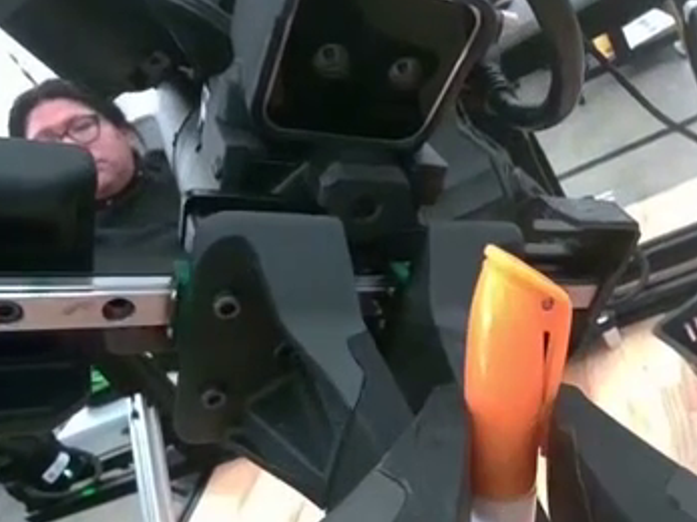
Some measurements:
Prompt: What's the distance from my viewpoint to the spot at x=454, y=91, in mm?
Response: 162 mm

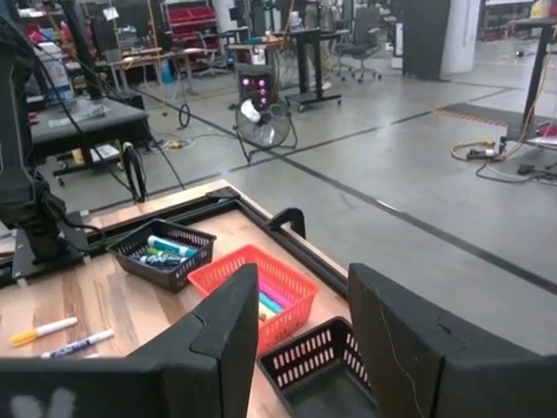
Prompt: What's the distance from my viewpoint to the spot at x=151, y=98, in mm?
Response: 5806 mm

